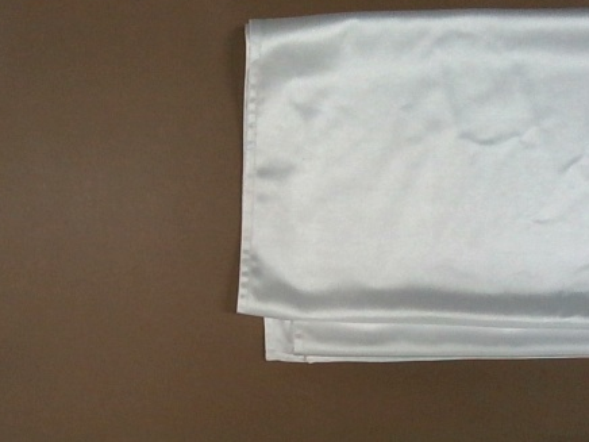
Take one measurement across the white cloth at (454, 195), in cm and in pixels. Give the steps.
Actual span ~ 35.8 cm
Edges: (451, 11), (457, 357)
Span in the image = sqrt((457 - 451)**2 + (357 - 11)**2) = 346 px
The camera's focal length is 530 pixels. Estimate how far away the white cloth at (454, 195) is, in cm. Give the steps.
Distance = focal length * actual span / span in the image = 530 * 35.8 / 346 = 54.8 cm
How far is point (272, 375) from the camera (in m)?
0.580
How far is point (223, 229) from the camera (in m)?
0.567
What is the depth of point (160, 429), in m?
0.591
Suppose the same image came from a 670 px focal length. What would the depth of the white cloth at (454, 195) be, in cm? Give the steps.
Distance = focal length * actual span / span in the image = 670 * 35.8 / 346 = 69.3 cm
